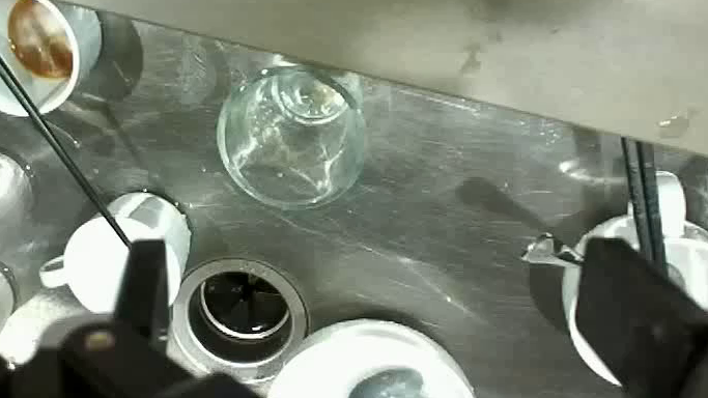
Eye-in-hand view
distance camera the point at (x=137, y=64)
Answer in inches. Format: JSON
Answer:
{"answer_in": 22.4}
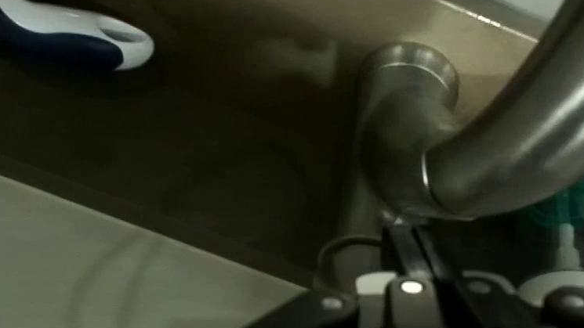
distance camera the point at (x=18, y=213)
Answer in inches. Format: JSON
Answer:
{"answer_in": 13.6}
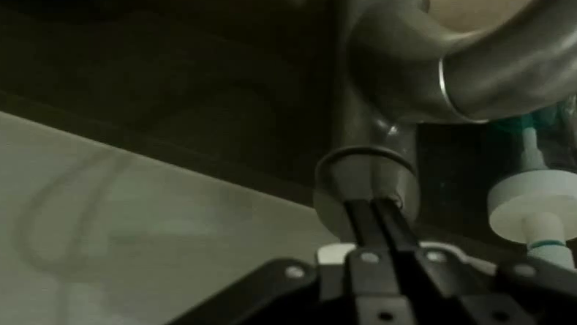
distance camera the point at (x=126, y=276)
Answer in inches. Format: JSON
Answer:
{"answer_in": 12.1}
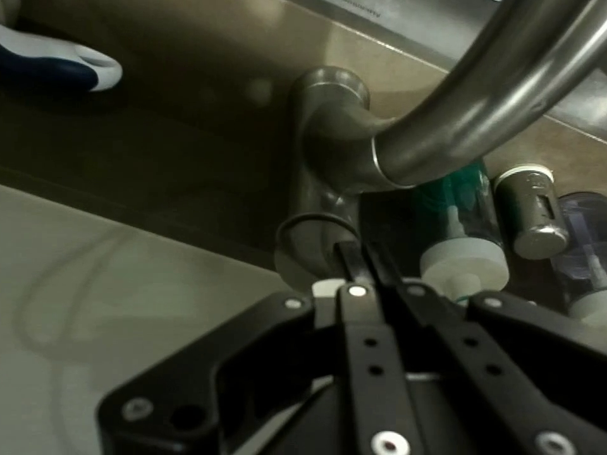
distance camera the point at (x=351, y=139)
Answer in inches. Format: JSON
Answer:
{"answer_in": 8.6}
